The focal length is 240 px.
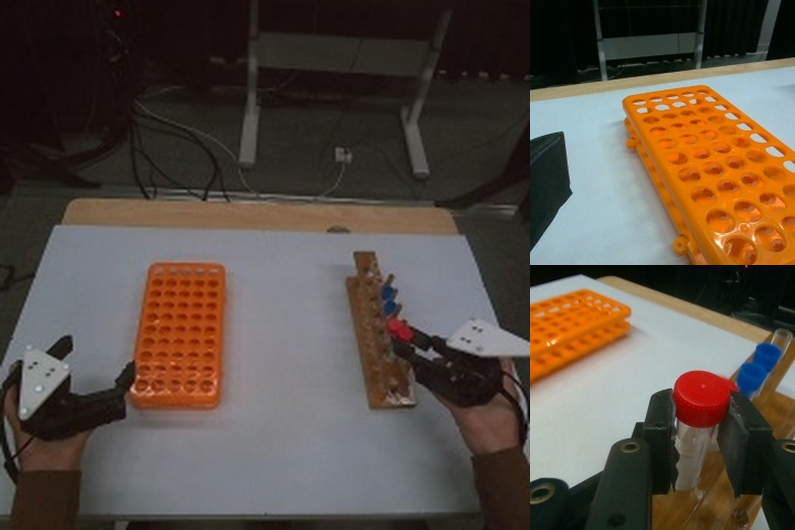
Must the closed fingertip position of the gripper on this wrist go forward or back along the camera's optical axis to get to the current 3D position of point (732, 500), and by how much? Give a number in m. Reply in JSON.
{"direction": "forward", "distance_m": 0.080}

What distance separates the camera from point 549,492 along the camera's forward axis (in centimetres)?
5.8

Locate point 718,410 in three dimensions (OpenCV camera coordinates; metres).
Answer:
(0.021, 0.005, 0.088)

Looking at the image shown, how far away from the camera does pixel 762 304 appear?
5.755ft

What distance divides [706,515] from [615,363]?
240mm

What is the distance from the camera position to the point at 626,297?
0.530 meters

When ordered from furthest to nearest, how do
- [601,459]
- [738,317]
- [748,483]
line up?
[738,317]
[601,459]
[748,483]

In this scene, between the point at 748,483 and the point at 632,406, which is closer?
the point at 748,483

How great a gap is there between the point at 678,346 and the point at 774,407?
185mm

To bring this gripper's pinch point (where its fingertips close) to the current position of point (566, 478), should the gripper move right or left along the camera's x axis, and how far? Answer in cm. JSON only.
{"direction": "left", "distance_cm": 10.0}

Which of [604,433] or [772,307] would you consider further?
[772,307]

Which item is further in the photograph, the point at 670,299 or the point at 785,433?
the point at 670,299

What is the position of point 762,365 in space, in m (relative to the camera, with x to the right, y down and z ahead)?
(0.064, -0.020, 0.150)

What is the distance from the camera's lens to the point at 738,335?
0.460 metres

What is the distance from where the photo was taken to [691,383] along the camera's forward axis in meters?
0.095

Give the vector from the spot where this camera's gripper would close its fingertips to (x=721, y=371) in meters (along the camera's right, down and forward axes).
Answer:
(0.071, -0.044, 0.230)

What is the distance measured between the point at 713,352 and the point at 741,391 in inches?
9.57

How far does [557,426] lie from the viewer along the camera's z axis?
265 mm

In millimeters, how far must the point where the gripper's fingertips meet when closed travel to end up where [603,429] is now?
172

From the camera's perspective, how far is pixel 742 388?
14.3 cm

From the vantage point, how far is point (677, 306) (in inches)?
21.63

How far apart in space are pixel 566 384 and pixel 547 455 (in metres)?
0.107

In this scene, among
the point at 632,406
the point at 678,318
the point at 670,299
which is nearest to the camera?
the point at 632,406

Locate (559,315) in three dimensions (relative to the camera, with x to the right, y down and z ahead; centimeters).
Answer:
(-15.3, -12.2, 36.2)

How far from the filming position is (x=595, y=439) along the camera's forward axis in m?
0.253

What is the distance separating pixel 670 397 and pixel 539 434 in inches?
8.45

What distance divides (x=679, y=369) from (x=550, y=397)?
6.78 inches
